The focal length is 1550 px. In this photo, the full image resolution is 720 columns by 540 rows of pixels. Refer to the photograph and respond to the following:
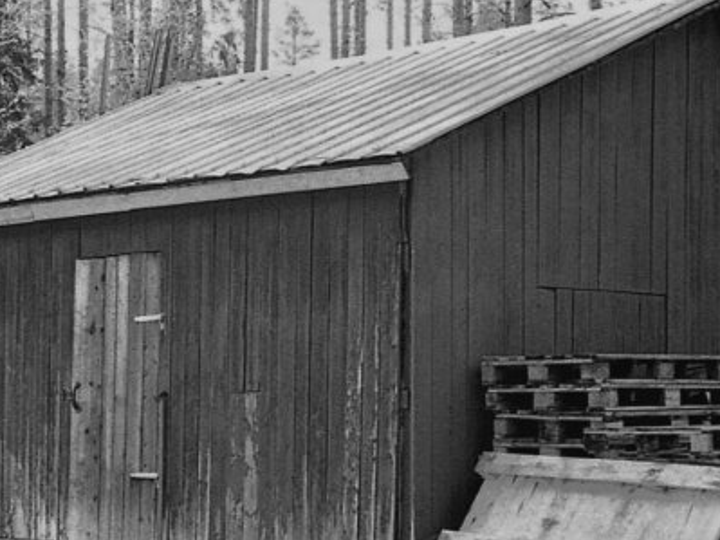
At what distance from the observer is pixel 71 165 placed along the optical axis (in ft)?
44.1

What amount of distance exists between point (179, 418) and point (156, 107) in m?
4.71

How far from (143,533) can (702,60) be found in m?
5.80

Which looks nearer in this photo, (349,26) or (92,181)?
(92,181)

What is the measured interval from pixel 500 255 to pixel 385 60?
341cm

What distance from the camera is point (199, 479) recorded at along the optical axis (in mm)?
11450

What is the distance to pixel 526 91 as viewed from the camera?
1053cm

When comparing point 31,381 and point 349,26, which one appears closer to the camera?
point 31,381

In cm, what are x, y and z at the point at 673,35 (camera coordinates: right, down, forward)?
(243, -182, 1231)

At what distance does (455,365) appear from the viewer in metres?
10.5

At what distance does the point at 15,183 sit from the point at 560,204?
4.86 m

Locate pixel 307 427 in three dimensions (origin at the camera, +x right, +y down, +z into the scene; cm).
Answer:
(-37, 109, 1076)

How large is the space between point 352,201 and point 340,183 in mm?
455

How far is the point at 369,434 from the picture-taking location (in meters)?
10.4

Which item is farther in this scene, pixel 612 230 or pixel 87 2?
pixel 87 2

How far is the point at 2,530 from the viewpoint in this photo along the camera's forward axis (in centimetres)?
1295

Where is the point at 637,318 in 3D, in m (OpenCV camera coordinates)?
(2.10, 0.37, 11.98)

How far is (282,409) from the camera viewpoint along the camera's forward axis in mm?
10932

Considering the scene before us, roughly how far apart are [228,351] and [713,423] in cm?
345

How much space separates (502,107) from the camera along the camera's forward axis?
1062 centimetres

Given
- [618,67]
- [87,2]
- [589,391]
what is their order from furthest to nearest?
1. [87,2]
2. [618,67]
3. [589,391]

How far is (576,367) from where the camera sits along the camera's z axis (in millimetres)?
10387

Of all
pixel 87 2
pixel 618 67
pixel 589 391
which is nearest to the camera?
pixel 589 391
